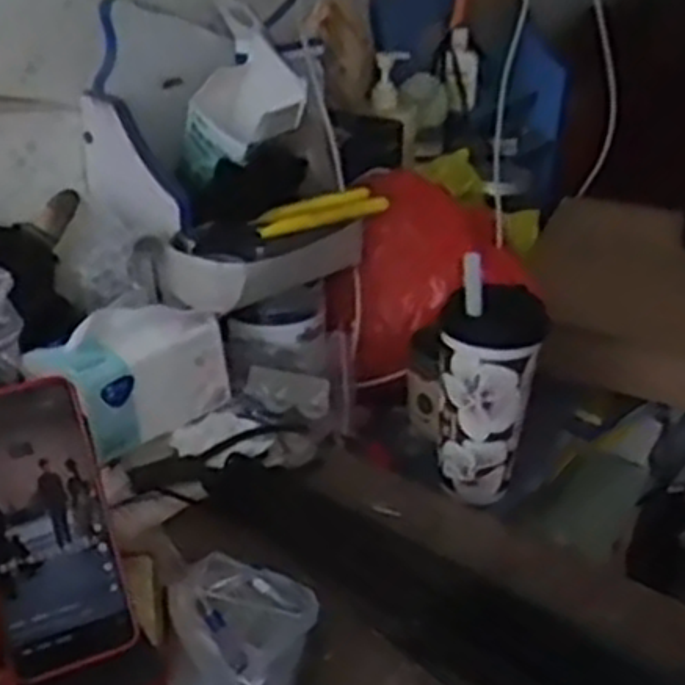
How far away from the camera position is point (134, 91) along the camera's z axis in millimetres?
1001

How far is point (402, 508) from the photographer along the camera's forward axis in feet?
2.685

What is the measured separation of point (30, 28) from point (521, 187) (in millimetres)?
601

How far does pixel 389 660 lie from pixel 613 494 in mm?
575

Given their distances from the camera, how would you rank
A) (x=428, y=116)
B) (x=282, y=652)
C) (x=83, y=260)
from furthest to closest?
(x=428, y=116)
(x=83, y=260)
(x=282, y=652)

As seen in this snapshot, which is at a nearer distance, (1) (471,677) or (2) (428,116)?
(1) (471,677)

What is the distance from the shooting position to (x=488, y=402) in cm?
86.7

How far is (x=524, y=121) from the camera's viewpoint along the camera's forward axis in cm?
146.3

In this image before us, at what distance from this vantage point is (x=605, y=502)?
1.164 metres

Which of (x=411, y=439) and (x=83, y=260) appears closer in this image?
(x=83, y=260)

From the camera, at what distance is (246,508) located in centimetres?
80.2

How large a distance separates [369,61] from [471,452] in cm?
52.9

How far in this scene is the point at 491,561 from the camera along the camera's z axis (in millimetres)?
743

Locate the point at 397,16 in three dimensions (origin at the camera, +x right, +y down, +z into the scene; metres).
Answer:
(0.065, -0.393, 1.300)

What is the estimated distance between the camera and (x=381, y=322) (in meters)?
1.022

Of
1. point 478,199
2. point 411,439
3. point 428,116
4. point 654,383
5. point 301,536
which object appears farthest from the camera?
point 428,116

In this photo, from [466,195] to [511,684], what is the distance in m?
0.663

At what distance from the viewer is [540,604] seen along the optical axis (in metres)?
0.706

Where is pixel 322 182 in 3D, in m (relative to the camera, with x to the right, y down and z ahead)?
(-0.021, -0.162, 1.077)

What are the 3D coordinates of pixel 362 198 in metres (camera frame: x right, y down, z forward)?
(0.019, -0.136, 1.002)

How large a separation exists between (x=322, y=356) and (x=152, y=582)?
1.107ft

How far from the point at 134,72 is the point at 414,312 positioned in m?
0.350
